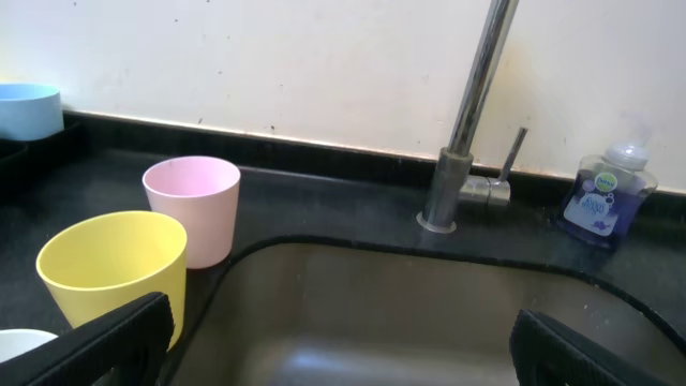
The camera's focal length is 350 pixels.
Facing the camera, which way do I nudge the pink cup so it gets nearer the faucet, my left or right?
1) right
2) left
Answer: 2) left
Taking the gripper as zero, is the pink cup's sideways error toward the camera's right or left?
1) right
2) left
Answer: 2) left
A lid slides in horizontally and hides the soap bottle located at x=613, y=183 only after hiding the faucet. From which side of the image does it enter: right or left?
1) right
2) left
Answer: 2) left
If only the soap bottle located at x=613, y=183 can be moved, which way, right or left, should it go in the camera image to line up with the gripper?
1) left
2) right
Answer: 1) left
